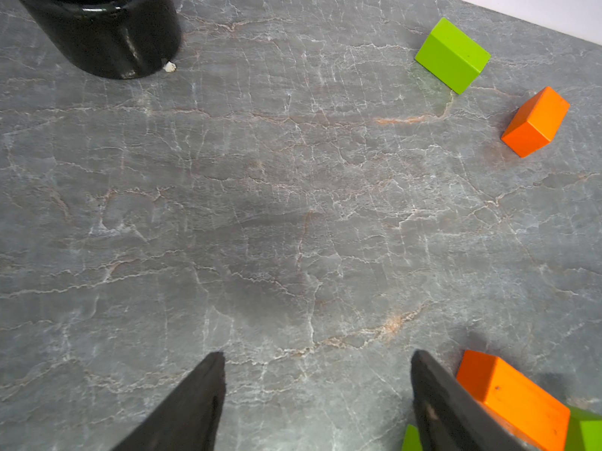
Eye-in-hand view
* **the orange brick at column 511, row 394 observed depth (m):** 0.156
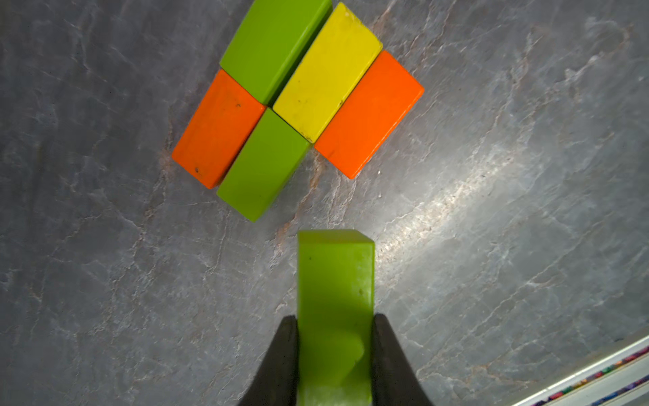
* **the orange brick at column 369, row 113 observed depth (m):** 0.123
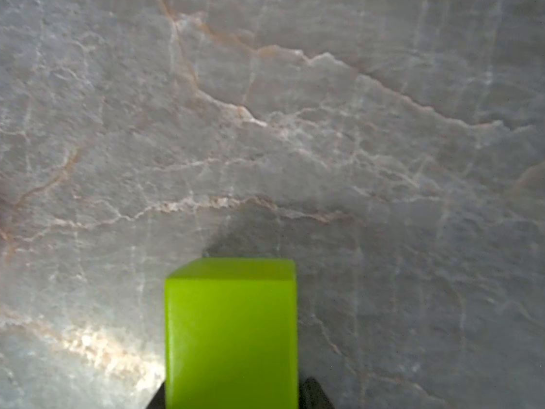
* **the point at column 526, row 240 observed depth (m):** 0.098
